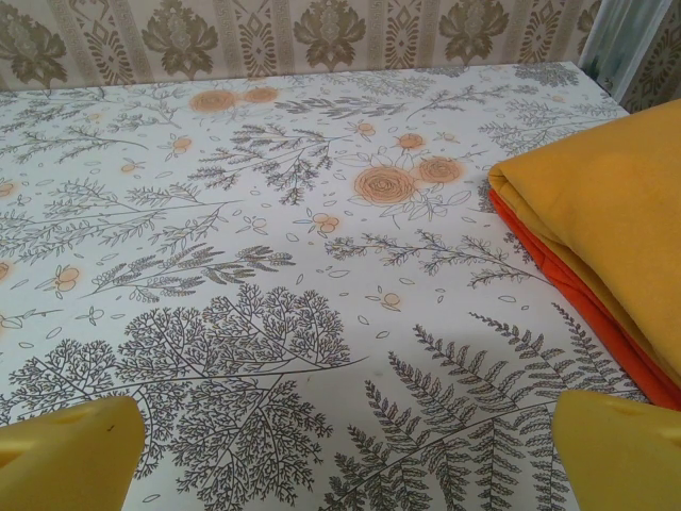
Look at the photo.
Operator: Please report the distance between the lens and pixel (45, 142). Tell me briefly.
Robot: Maybe 12.4 inches.
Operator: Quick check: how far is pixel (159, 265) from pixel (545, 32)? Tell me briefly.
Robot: Around 16.8 inches.
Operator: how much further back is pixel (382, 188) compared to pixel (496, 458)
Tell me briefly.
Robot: Estimated 4.4 inches.
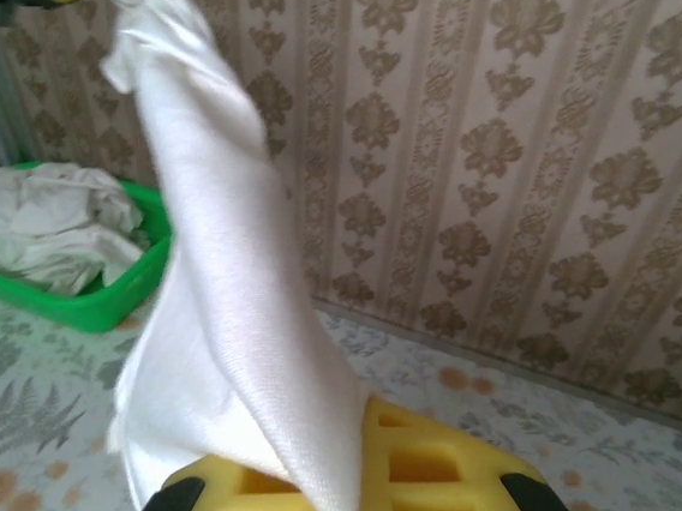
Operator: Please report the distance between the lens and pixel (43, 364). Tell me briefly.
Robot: Maybe 23.8 inches.
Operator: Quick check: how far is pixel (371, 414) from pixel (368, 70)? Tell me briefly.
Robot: Around 19.9 inches.
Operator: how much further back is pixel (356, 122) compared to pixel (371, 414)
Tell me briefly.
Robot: Estimated 19.1 inches.
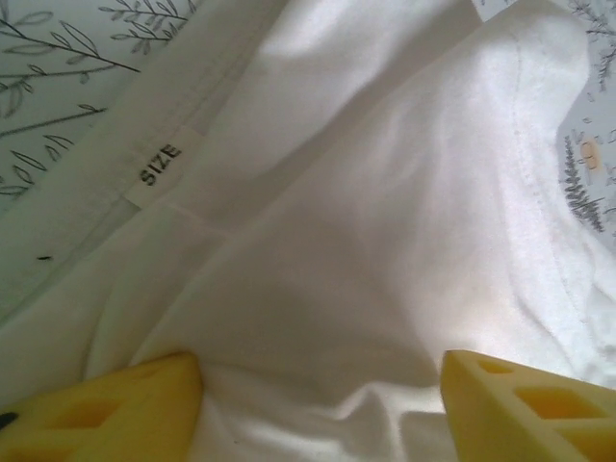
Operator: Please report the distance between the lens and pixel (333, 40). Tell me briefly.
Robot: Maybe 4.8 inches.
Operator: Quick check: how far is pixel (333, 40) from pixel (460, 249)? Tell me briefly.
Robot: Around 3.3 inches.
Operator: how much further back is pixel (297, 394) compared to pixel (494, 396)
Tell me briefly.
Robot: Estimated 1.6 inches.
